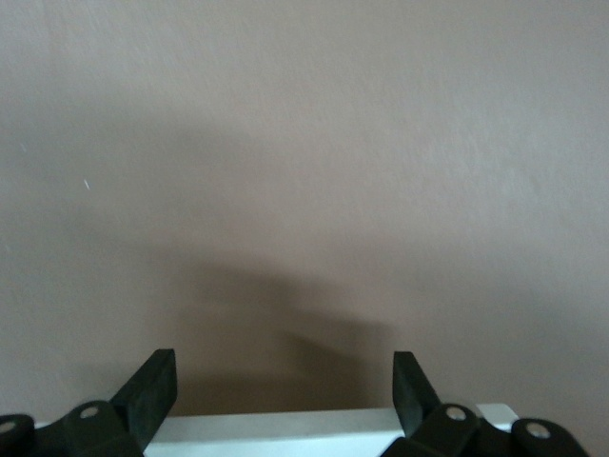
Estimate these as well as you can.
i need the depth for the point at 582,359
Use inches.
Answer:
9.1in
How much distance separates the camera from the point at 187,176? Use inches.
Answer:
7.7in
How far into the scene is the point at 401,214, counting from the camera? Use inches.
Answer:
8.0in
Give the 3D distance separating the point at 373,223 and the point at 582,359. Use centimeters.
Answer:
16.4cm
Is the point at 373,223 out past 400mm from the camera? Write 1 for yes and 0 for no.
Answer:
0
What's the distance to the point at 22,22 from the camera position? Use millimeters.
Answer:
176mm
